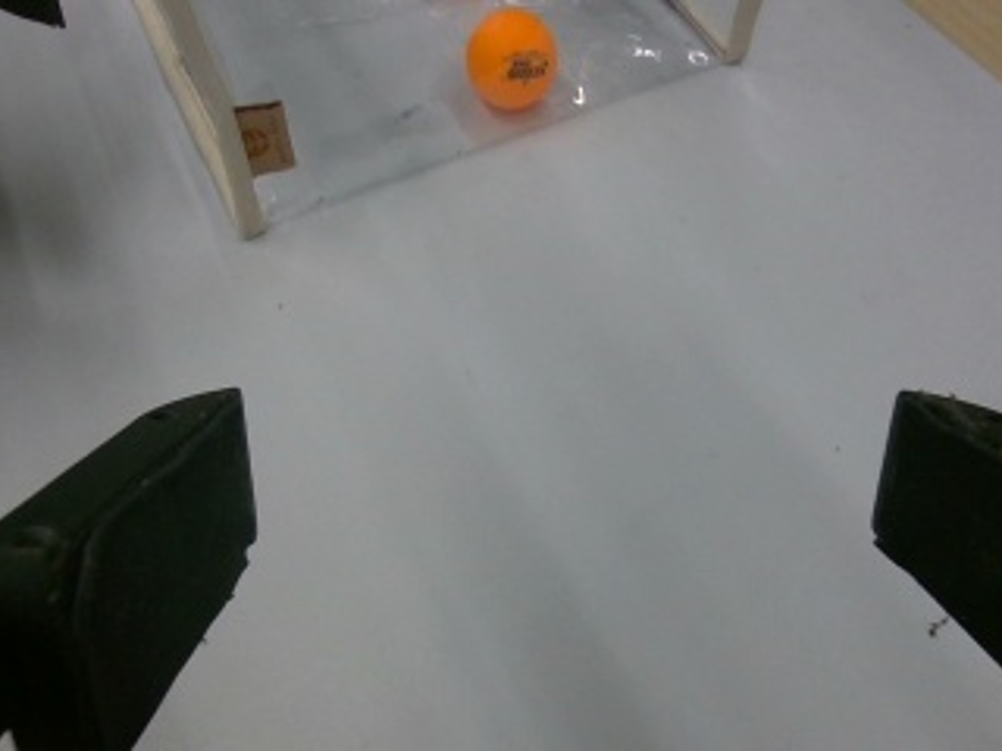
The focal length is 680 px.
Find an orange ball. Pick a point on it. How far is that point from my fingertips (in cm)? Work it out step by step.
Where the fingertips would meet: pixel (559, 427), depth: about 11.2 cm
Orange ball: pixel (515, 48), depth: about 28.5 cm
Ahead = object depth - fingertip depth = 28.5 - 11.2 = 17.3 cm
Right of the fingertips: about -0.5 cm
Down from the fingertips: about -14.7 cm
Total distance = sqrt(ahead^2 + right^2 + down^2) = sqrt(17.3^2 + (-0.5)^2 + (-14.7)^2) = 22.7 cm
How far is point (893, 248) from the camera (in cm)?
27.8
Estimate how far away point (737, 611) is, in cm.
21.3
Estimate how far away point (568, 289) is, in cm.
26.7
